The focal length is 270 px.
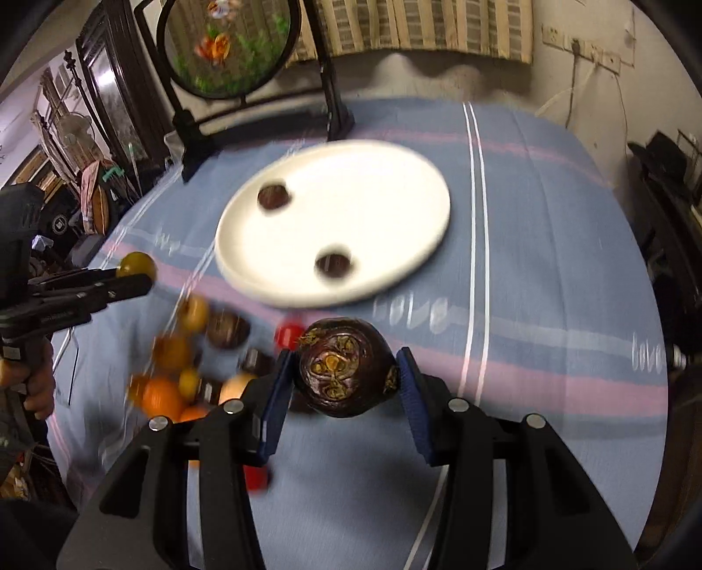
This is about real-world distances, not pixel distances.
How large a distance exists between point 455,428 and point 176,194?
573 millimetres

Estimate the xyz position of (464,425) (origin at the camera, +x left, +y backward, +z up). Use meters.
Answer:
(-0.034, -0.066, -0.041)

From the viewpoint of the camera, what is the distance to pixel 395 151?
1.012 ft

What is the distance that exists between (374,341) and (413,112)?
1.558 ft

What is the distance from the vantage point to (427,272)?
0.756 feet

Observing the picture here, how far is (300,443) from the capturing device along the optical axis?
0.17 metres

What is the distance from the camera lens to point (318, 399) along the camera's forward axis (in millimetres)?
101

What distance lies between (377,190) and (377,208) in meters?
0.04

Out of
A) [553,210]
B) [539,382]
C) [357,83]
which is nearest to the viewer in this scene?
[539,382]

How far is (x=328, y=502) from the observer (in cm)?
14.0

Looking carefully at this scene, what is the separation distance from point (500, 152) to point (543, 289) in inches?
8.80

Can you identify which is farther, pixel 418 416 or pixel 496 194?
pixel 496 194

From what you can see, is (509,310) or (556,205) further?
(556,205)

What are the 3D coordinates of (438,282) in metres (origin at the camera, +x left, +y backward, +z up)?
(-0.078, -0.222, 0.004)

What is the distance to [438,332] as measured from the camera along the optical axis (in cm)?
19.8

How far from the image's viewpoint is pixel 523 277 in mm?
201

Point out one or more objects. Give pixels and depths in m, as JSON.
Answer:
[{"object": "dark purple wrinkly fruit", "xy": [345, 373], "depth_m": 0.101}]

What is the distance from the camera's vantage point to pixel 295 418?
183 millimetres
